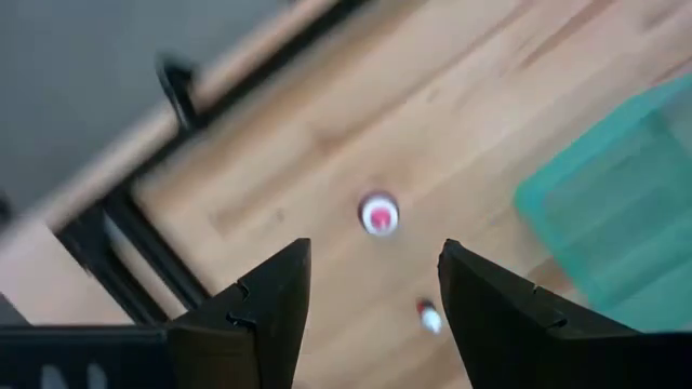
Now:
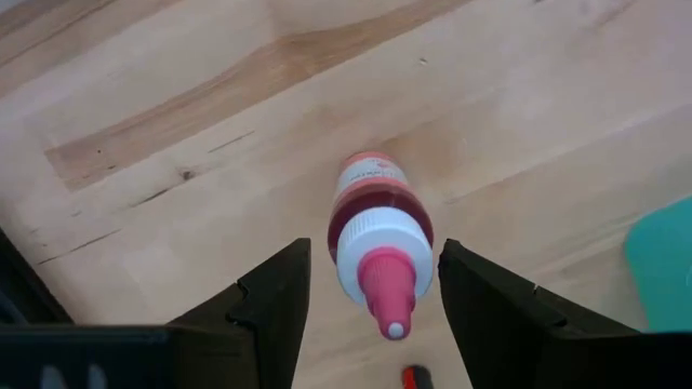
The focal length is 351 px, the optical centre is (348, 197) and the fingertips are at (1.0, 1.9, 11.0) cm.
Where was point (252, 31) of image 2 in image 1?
[302, 141]
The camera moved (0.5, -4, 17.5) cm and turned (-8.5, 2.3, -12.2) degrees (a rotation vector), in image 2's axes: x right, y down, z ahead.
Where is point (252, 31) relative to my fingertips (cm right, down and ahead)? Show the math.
Same point in image 1: (302, 141)
Lens distortion: small
Corrected for the turn = (302, 141) rotated by (8.5, -2.3, 12.2) degrees = (305, 75)
Shift in x = 305 − 252 = 53 px
Pixels from centre = 305 − 348 = -43 px
Depth = (focal length × move right − pixels from centre × move ahead) / shift = (351 × 0.5 − (-43) × 17.5) / 53 = (175.5 − (-752.5)) / 53 = 928 / 53 = 17.5 cm
Right of the camera = (x − centre x) × depth / focal length = (252 − 348) × 17.5 / 351 = -4.8 cm
Down from the camera = (y − centre y) × depth / focal length = (31 − 197) × 17.5 / 351 = -8.3 cm
From the fingertips = (right, down, depth) − fingertips = (-4.8, -8.3, 17.5) − (1.0, 1.9, 11.0) = (-5.8, -10.2, 6.5) cm
Would closing now pinch that exact spot? no
